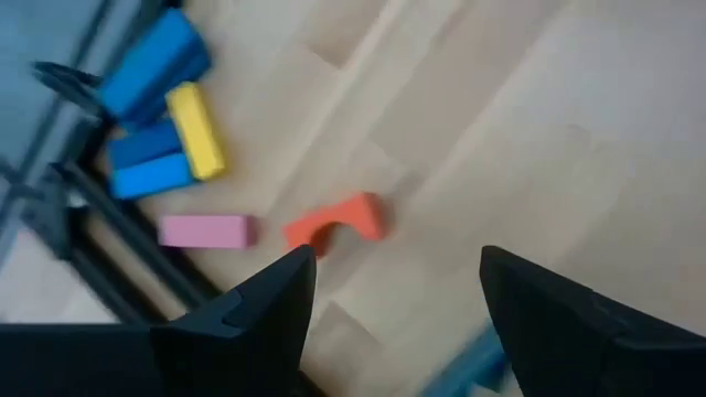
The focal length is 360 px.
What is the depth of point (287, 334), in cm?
8.0
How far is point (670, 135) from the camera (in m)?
0.197
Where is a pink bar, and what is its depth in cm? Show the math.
Pixel: (188, 231)
Endpoints: (207, 216), (207, 247)
Span in pixels = 247 - 216 = 31 px
Physical span ~ 2.3 cm
Depth = focal length * physical span / span in pixels = 360 * 2.3 / 31 = 26.7 cm
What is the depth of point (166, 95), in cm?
27.6
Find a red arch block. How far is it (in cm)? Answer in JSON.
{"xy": [356, 213], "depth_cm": 21.8}
